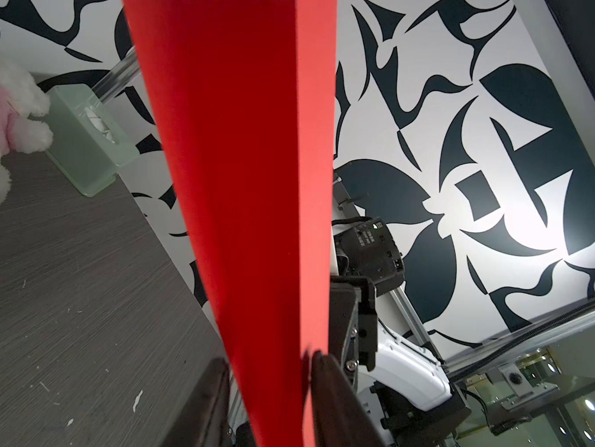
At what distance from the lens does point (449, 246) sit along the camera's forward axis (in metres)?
0.754

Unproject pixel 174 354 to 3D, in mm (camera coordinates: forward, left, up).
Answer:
(615, 260, -256)

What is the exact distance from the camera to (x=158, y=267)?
0.686 m

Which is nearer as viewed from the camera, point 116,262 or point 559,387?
point 116,262

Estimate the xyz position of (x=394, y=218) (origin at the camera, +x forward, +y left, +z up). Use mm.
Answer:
(752, -232, 13)

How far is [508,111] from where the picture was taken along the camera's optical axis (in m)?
0.687

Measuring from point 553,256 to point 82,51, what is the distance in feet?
3.737

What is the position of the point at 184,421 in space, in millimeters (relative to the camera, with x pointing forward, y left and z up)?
(68, 26, -43)

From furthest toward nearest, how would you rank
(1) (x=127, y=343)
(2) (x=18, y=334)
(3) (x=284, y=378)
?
(1) (x=127, y=343)
(2) (x=18, y=334)
(3) (x=284, y=378)

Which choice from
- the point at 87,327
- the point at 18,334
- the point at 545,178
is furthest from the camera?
the point at 545,178

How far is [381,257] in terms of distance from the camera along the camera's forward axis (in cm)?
27.8

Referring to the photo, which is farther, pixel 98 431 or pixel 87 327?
pixel 87 327

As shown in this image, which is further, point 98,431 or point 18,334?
point 98,431

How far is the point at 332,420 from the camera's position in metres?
0.076

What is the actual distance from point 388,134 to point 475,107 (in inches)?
7.46

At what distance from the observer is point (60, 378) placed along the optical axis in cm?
39.3

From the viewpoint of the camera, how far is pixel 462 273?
765 mm

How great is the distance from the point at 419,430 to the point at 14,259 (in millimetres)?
631

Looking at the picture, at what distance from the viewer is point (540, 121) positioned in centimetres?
68.6

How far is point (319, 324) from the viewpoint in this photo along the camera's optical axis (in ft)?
0.354

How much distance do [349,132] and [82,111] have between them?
1.909 feet

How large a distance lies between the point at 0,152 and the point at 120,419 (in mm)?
409

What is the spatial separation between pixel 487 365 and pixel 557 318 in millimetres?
185
